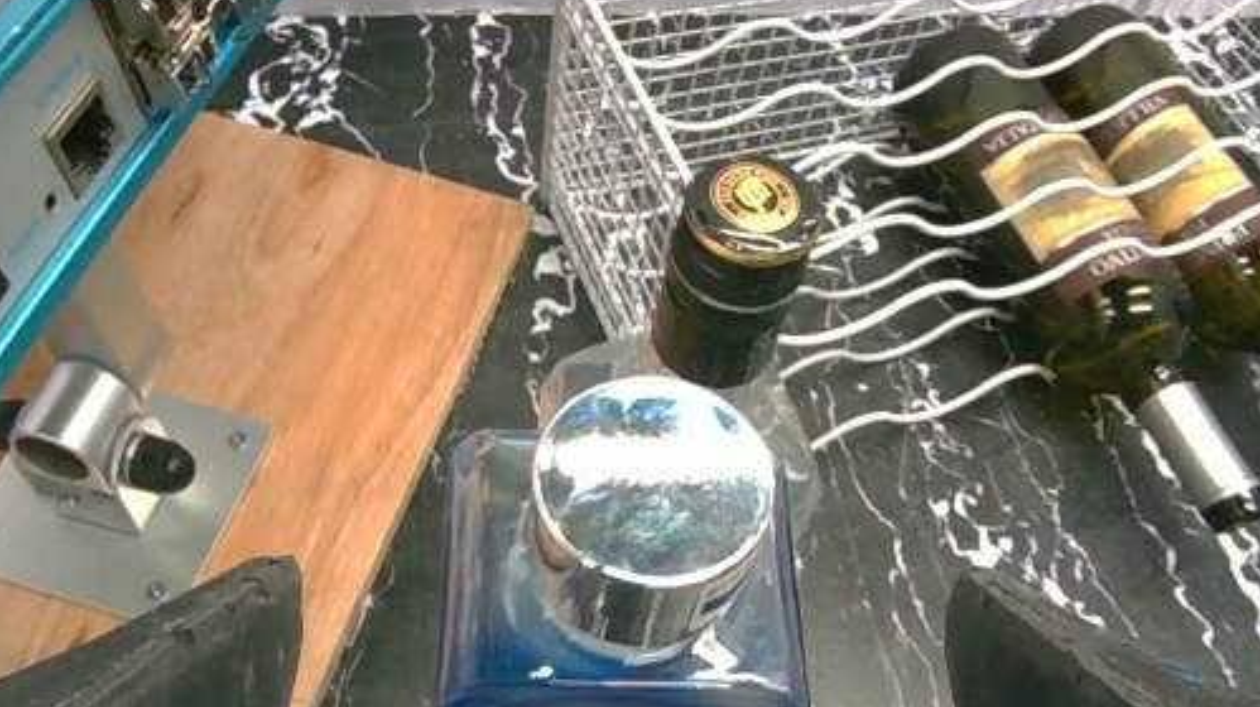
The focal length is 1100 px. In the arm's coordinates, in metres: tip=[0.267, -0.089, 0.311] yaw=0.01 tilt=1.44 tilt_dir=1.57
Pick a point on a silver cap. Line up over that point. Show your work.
Silver cap: pixel (652, 473)
Spot straight below the gripper: (619, 587)
Error right in the image: about 0.003 m
Error up in the image: about 0.015 m
Image right, in the arm's axes = (cos(yaw), sin(yaw)) = (cos(0.01), sin(0.01)) = (1.000, 0.010)
Image up, in the arm's axes = (-sin(yaw), cos(yaw)) = (-0.010, 1.000)
Move = error right * image right + error up * image up = 0.003 * (1.000, 0.010) + 0.015 * (-0.010, 1.000) = (0.003, 0.015) m
Goal = tip + move = (0.267, -0.089) + (0.003, 0.015) = (0.270, -0.074) m
Length of the move = sqrt(0.003^2 + 0.015^2) = 0.015 m
Lined up before the move (within 0.02 m)? 0.015 < 0.02, so yes
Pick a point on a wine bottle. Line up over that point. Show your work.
Wine bottle: pixel (1107, 321)
Spot straight below the gripper: (619, 587)
Error right in the image: about 0.257 m
Error up in the image: about 0.264 m
Image right, in the arm's axes = (cos(yaw), sin(yaw)) = (cos(0.01), sin(0.01)) = (1.000, 0.010)
Image up, in the arm's axes = (-sin(yaw), cos(yaw)) = (-0.010, 1.000)
Move = error right * image right + error up * image up = 0.257 * (1.000, 0.010) + 0.264 * (-0.010, 1.000) = (0.254, 0.267) m
Goal = tip + move = (0.267, -0.089) + (0.254, 0.267) = (0.521, 0.178) m
Length of the move = sqrt(0.254^2 + 0.267^2) = 0.369 m
Lined up before the move (within 0.02 m)? 0.369 >= 0.02, so no
